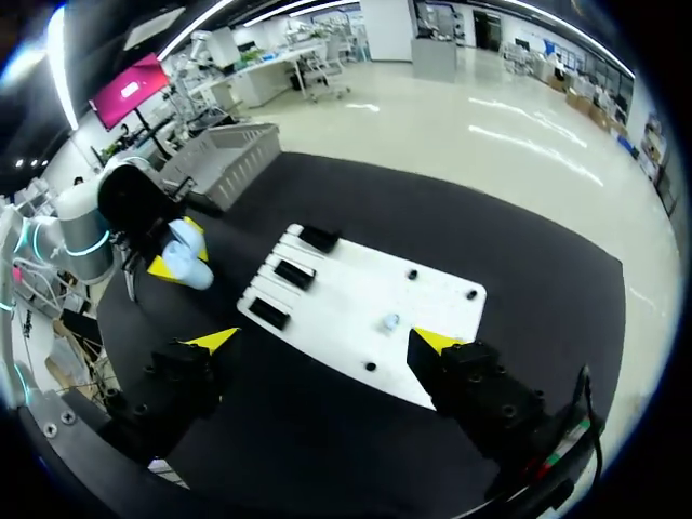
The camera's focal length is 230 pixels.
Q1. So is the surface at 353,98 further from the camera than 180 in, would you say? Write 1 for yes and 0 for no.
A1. 0

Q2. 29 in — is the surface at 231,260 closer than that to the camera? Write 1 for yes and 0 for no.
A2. 1

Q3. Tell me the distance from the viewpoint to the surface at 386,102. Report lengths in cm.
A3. 224.2

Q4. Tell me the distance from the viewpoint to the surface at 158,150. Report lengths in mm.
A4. 1417

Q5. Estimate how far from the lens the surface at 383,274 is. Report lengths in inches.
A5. 11.0

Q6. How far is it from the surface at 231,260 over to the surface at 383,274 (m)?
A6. 0.239

